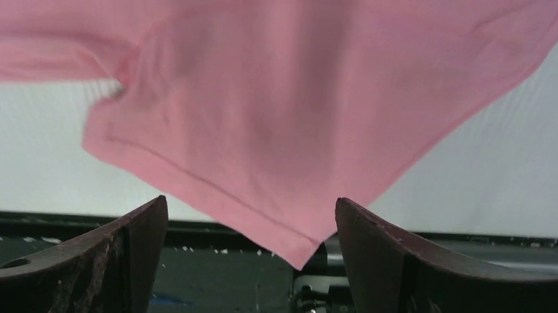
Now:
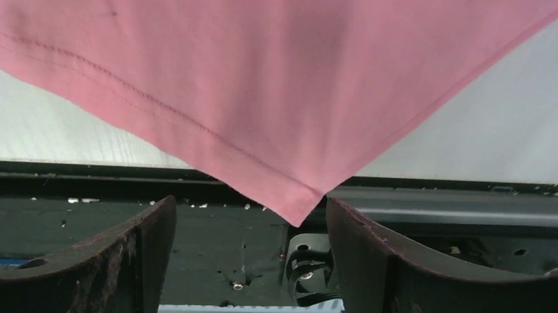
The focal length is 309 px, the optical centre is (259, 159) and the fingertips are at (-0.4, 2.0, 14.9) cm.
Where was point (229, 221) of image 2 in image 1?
[245, 264]
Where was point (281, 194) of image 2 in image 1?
[285, 242]
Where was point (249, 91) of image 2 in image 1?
[257, 166]
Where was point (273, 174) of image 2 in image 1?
[278, 226]
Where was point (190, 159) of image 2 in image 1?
[213, 213]
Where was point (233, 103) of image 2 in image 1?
[246, 175]
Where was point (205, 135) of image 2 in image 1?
[225, 197]
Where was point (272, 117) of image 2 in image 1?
[275, 184]
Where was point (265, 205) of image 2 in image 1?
[273, 251]
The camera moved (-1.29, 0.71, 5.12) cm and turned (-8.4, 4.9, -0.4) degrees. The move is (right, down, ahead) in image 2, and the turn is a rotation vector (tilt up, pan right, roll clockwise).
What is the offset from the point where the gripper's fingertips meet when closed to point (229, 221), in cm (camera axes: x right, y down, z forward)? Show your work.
Same point in image 1: (245, 264)
Lens distortion: small
Without the rotation = (245, 264) rotated by (8.4, -4.9, 0.4) degrees = (219, 216)
Shift in x = 219 - 229 = -10 px
Pixels from centre = 219 - 259 = -40 px
Depth = (focal length * move right - pixels from centre * move ahead) / shift = (309 * (-1.29) - (-40) * 5.12) / (-10) = (-398.61 - (-204.8)) / (-10) = -193.81 / (-10) = 19.4 cm
Right of the camera = (x - centre x) * depth / focal length = (229 - 259) * 19.4 / 309 = -1.9 cm
Down from the camera = (y - centre y) * depth / focal length = (221 - 159) * 19.4 / 309 = 3.9 cm
From the fingertips = (right, down, depth) - fingertips = (-1.9, 3.9, 19.4) - (-0.4, 2.0, 14.9) = (-1.5, 1.9, 4.5) cm
If I closed now, would that point be between the fingertips? no
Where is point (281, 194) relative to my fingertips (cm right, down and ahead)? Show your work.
Same point in image 1: (285, 242)
Lens distortion: small
Without the rotation = (285, 242) rotated by (8.4, -4.9, 0.4) degrees = (258, 195)
Shift in x = 258 - 281 = -23 px
Pixels from centre = 258 - 259 = -1 px
Depth = (focal length * move right - pixels from centre * move ahead) / shift = (309 * (-1.29) - (-1) * 5.12) / (-23) = (-398.61 - (-5.12)) / (-23) = -393.49 / (-23) = 17.1 cm
Right of the camera = (x - centre x) * depth / focal length = (281 - 259) * 17.1 / 309 = 1.2 cm
Down from the camera = (y - centre y) * depth / focal length = (194 - 159) * 17.1 / 309 = 1.9 cm
From the fingertips = (right, down, depth) - fingertips = (1.2, 1.9, 17.1) - (-0.4, 2.0, 14.9) = (1.6, -0.1, 2.2) cm
If I closed now, would that point be between the fingertips? maybe
